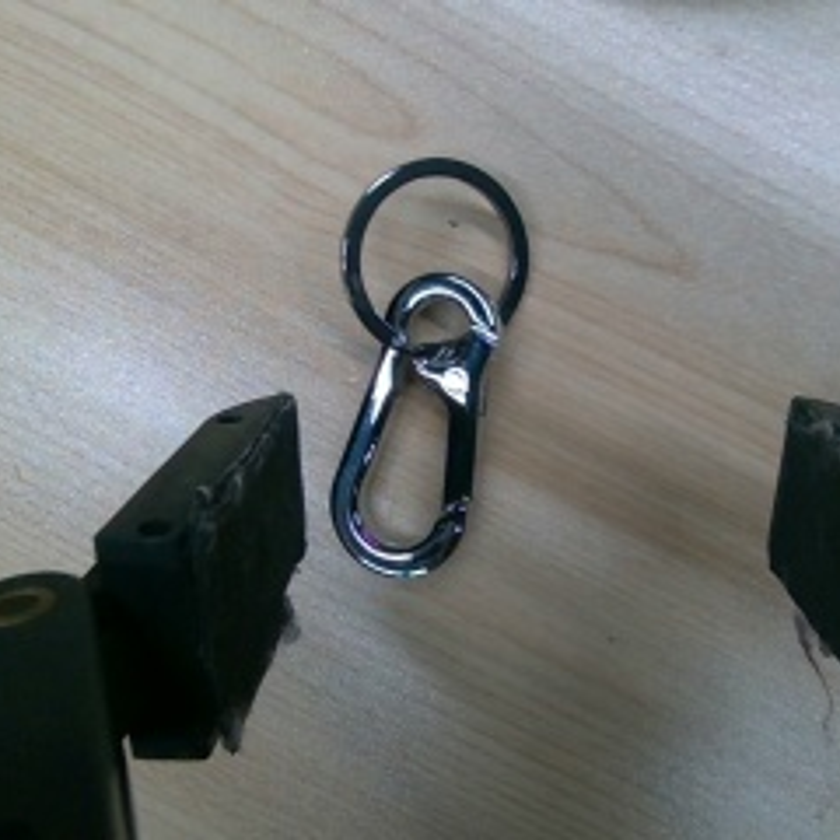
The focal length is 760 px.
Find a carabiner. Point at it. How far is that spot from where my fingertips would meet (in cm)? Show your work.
Where the fingertips would meet: at (538, 464), depth ~ 11.2 cm
Carabiner: at (446, 365), depth ~ 12.0 cm
Forward = object depth - fingertip depth = 12.0 - 11.2 = 0.8 cm
Right of the fingertips ~ -1.4 cm
Down from the fingertips ~ -1.5 cm
Distance = sqrt(forward**2 + right**2 + down**2) = sqrt(0.8**2 + (-1.4)**2 + (-1.5)**2) = 2.2 cm
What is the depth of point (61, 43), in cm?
12.9
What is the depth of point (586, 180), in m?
0.122
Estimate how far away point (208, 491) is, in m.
0.074
